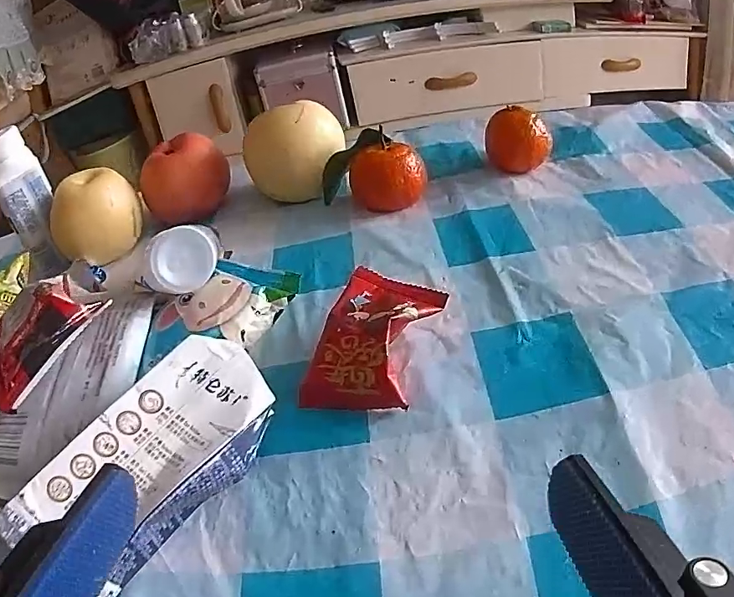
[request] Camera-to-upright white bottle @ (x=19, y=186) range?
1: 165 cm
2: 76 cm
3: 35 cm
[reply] 3: 35 cm
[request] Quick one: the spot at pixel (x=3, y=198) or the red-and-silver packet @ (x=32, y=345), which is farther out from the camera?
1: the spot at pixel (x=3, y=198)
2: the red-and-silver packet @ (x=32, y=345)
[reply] 1: the spot at pixel (x=3, y=198)
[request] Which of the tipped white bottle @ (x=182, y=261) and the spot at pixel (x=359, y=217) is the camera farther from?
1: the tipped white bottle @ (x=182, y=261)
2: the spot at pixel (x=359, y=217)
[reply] 2: the spot at pixel (x=359, y=217)
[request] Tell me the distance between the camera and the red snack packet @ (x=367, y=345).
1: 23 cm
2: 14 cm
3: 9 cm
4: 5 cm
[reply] 1: 23 cm
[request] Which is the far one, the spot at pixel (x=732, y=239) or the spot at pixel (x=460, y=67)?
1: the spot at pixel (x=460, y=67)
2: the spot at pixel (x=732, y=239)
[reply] 1: the spot at pixel (x=460, y=67)
